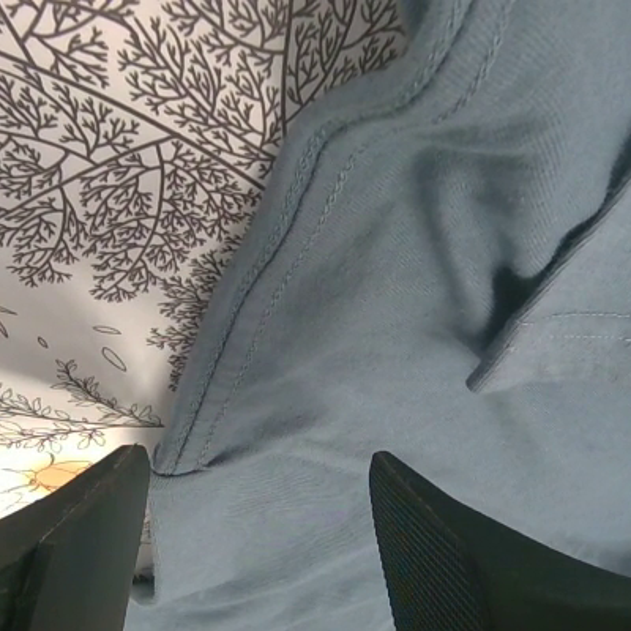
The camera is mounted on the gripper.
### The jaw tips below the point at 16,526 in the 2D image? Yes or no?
no

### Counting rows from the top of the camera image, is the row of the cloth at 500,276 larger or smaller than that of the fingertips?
smaller

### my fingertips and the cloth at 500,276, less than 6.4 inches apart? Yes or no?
yes

